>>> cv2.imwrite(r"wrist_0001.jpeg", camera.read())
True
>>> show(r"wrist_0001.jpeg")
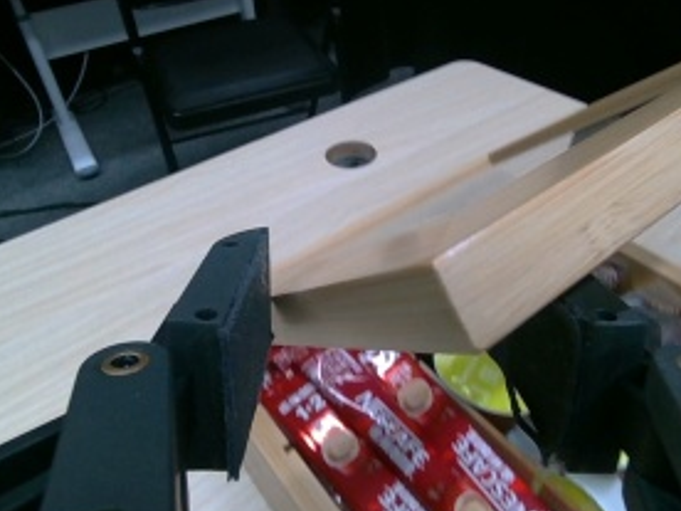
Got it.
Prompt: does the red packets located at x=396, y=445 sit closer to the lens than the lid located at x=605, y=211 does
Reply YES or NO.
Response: NO

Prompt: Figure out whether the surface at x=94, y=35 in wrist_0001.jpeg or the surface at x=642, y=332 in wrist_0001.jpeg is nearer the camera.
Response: the surface at x=642, y=332 in wrist_0001.jpeg

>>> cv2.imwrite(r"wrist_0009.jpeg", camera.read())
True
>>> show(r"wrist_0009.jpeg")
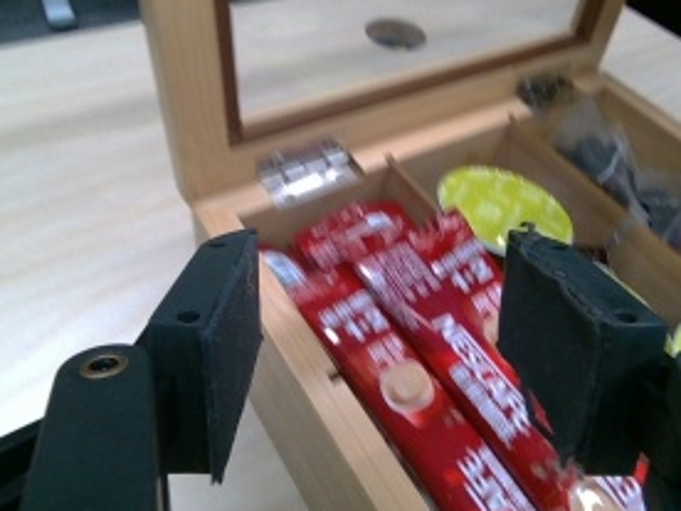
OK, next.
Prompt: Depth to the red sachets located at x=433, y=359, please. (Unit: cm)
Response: 15.9 cm

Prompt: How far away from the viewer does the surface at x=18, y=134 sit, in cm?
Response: 30.6 cm

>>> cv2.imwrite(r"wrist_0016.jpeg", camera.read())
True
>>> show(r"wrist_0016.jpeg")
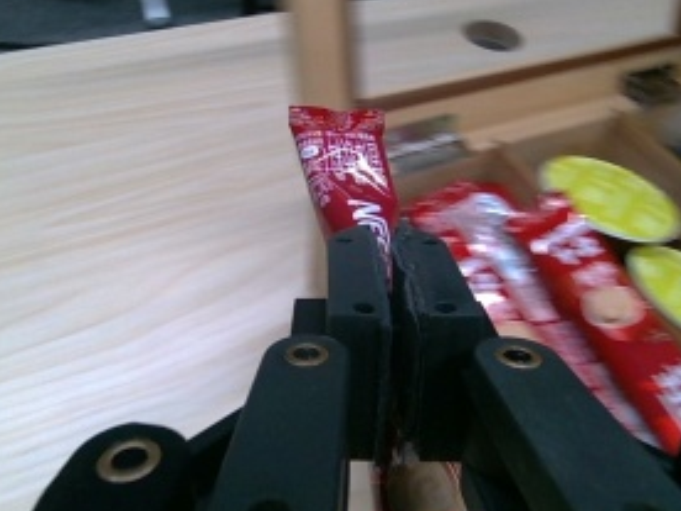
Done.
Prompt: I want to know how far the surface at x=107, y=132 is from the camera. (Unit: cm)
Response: 32.4 cm

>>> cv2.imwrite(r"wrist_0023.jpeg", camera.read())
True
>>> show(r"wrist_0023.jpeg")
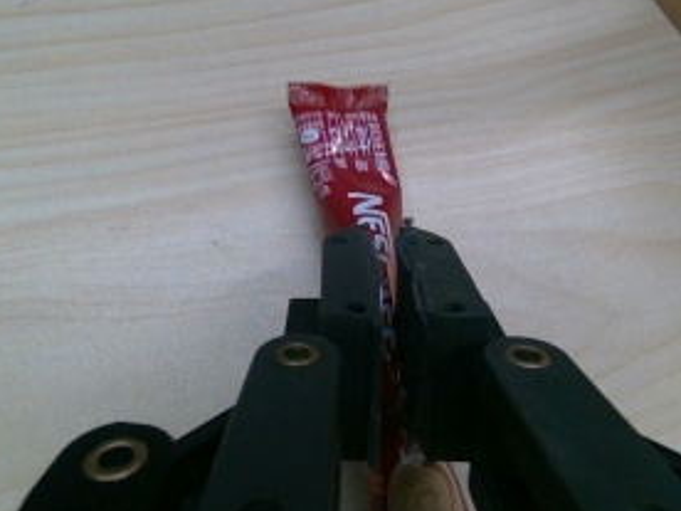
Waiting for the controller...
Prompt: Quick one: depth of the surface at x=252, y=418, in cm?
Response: 6.1 cm

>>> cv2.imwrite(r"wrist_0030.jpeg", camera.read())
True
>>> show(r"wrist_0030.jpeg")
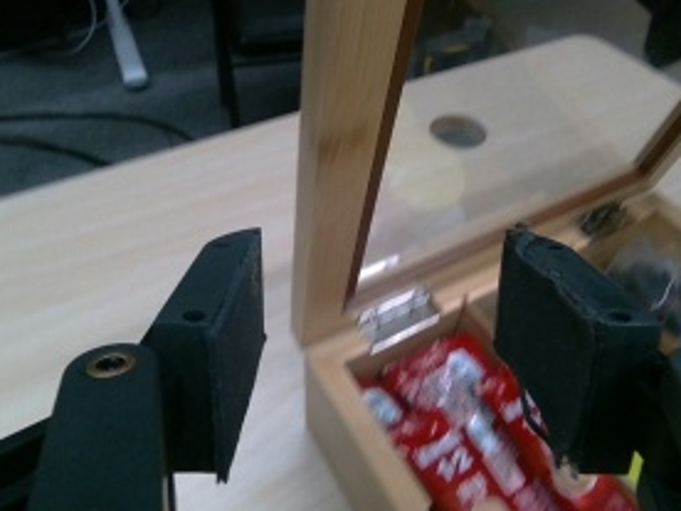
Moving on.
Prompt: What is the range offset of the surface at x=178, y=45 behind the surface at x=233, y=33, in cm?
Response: 76.5 cm

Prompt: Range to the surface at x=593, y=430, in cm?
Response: 7.4 cm

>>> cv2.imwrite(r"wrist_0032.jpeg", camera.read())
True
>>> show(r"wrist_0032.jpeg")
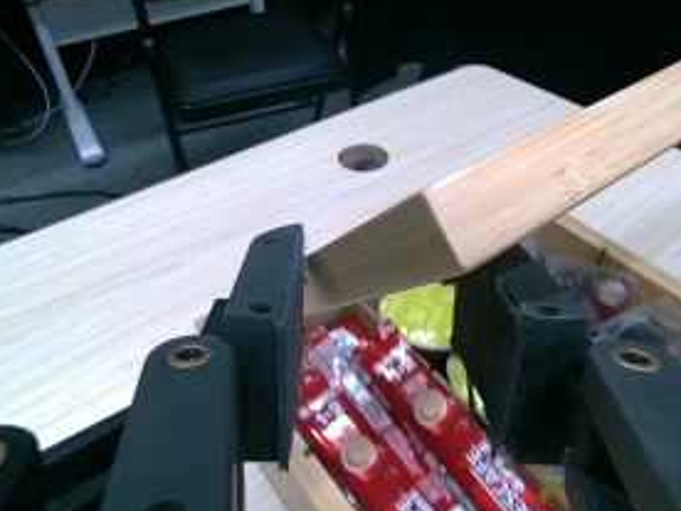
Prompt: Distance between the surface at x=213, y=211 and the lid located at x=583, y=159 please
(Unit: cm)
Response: 41.7 cm

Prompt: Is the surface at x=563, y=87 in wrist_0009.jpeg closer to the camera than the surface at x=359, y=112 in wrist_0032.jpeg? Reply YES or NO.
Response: YES

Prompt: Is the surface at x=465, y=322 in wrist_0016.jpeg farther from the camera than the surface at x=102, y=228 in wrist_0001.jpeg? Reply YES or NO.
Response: NO

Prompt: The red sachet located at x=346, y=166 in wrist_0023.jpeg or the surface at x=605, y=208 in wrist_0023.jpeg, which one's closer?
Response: the red sachet located at x=346, y=166 in wrist_0023.jpeg

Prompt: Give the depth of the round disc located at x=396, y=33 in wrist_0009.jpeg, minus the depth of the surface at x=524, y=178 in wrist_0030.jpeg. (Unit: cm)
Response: 18.7 cm

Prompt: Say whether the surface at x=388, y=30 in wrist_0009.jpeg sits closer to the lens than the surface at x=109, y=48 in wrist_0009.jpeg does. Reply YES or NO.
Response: NO

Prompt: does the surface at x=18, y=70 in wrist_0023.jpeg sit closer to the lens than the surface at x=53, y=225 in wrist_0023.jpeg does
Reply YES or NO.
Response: NO

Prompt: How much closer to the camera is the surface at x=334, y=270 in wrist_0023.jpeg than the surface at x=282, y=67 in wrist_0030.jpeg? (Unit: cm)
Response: 166.4 cm

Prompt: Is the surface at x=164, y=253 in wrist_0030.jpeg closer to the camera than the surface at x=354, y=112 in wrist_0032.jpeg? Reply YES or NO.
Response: YES

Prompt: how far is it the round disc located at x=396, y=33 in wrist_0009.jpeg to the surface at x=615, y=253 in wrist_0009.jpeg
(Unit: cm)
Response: 28.4 cm

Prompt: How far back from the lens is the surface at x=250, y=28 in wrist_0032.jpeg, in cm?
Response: 135.0 cm

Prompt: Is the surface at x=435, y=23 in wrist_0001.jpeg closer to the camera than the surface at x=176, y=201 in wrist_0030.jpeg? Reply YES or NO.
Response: NO

